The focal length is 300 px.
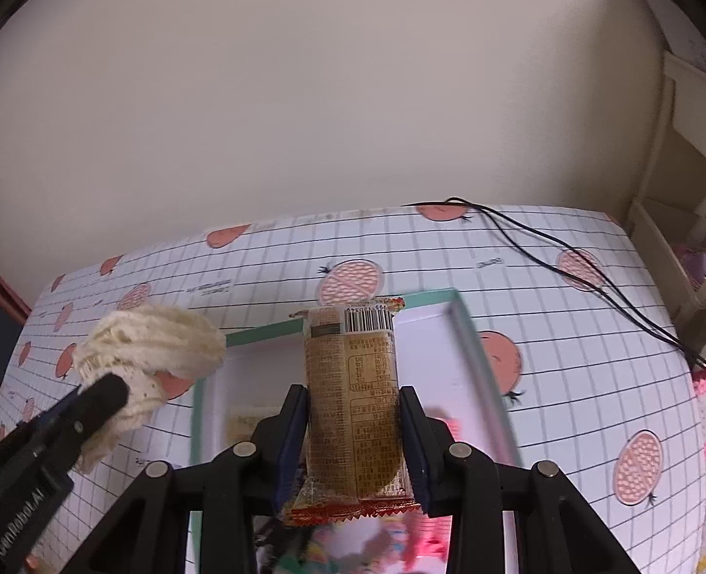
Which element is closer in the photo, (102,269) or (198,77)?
(198,77)

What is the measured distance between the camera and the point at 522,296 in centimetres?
25.8

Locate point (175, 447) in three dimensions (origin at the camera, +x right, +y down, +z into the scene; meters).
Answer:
(-0.166, 0.145, 0.213)

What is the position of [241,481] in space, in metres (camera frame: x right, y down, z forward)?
(-0.030, 0.051, 0.063)

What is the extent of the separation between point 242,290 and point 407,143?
0.273 meters

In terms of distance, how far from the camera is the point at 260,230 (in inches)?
15.27

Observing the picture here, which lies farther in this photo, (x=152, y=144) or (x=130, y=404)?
(x=152, y=144)

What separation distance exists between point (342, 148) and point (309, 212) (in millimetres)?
114

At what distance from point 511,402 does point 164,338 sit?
0.237 meters

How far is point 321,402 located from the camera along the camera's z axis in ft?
0.364

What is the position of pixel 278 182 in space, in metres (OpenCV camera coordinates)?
(-0.105, -0.152, 0.406)

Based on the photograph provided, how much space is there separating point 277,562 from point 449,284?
0.912 ft

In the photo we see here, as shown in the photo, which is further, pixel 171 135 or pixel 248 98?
pixel 171 135

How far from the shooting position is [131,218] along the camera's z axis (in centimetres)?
44.2

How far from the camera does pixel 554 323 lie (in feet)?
0.765

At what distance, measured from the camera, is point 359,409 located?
10.7 cm

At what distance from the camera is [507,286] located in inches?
10.59

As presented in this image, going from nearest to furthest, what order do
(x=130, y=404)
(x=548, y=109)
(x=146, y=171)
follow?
(x=130, y=404) < (x=548, y=109) < (x=146, y=171)

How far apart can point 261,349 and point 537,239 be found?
321 millimetres

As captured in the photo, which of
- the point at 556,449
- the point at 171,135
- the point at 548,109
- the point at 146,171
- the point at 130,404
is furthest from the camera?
the point at 146,171

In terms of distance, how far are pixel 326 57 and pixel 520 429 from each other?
0.416m

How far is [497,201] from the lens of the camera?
39.6 cm

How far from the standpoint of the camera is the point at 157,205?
1.400ft
